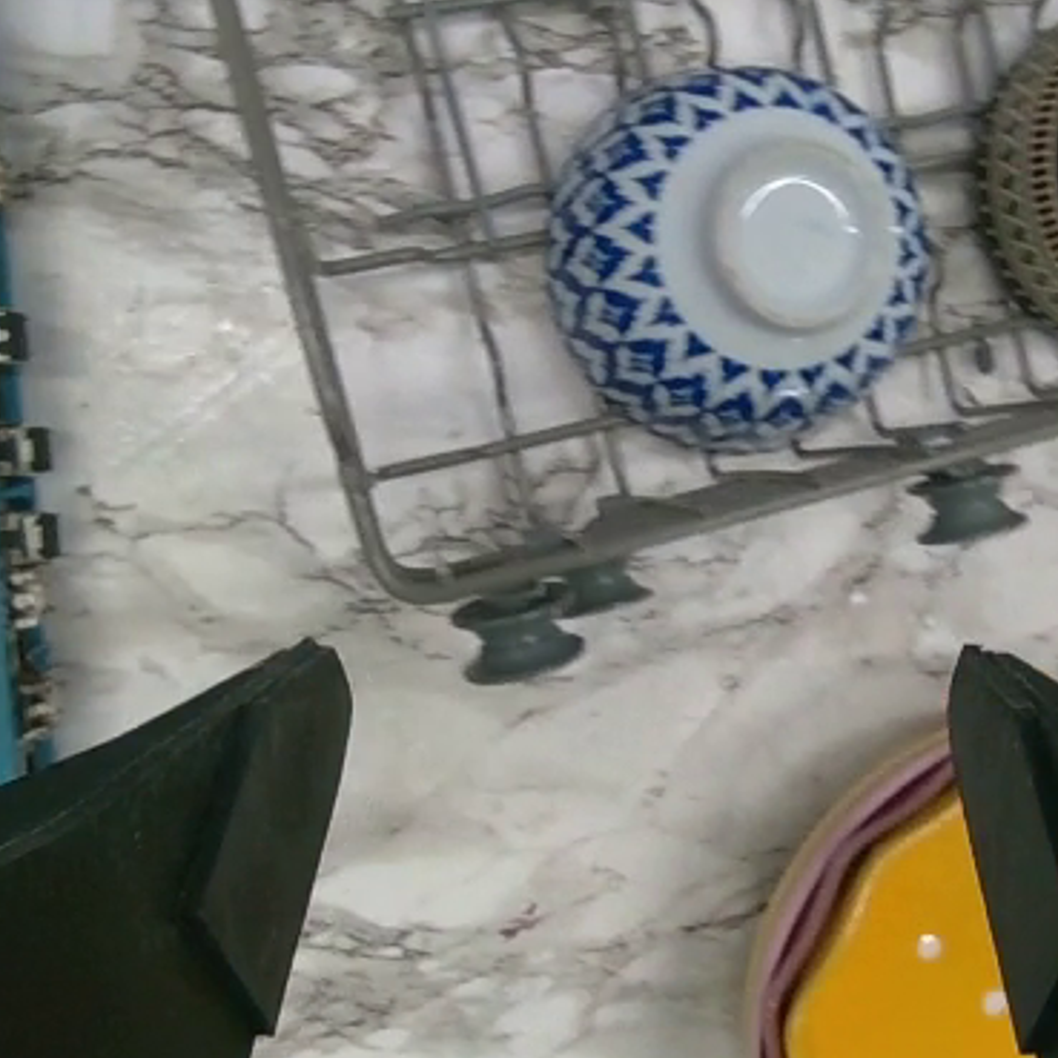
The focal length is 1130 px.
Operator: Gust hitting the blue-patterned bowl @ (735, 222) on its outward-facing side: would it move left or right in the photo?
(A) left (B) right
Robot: (A)
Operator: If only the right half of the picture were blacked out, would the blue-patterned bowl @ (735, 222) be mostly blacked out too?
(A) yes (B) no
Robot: (A)
